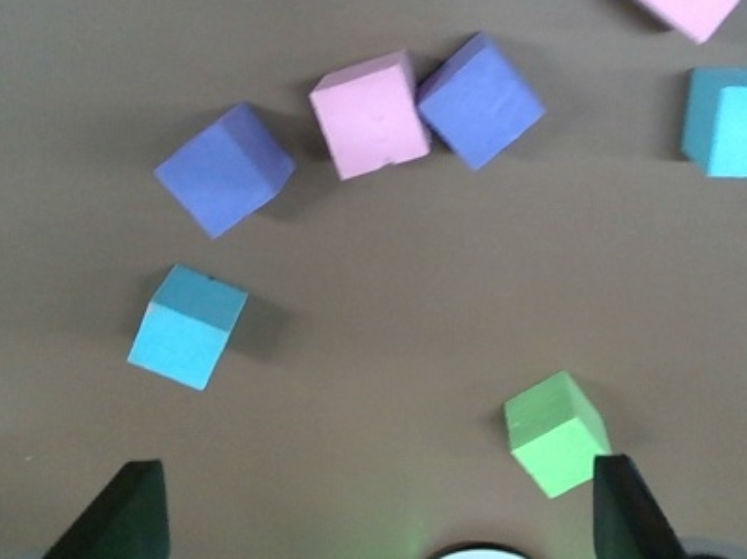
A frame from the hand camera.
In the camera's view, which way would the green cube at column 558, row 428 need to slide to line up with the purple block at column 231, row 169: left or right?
left
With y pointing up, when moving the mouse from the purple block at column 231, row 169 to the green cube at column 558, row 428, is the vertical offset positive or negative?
negative
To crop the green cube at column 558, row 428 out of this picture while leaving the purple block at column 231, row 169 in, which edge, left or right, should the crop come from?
right
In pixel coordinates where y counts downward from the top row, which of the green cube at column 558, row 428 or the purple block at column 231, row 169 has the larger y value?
the green cube
